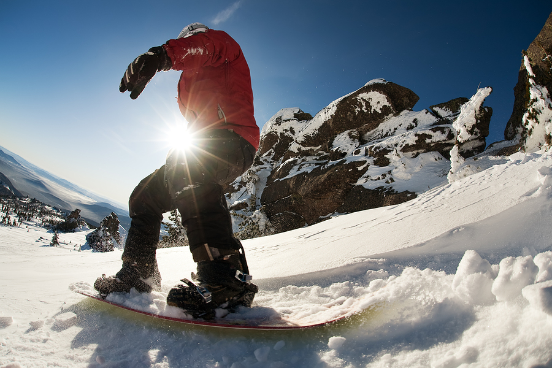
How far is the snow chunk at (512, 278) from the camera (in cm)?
62.6
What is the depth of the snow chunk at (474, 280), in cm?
72.8
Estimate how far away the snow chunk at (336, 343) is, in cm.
71.9
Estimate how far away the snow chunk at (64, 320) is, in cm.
92.1
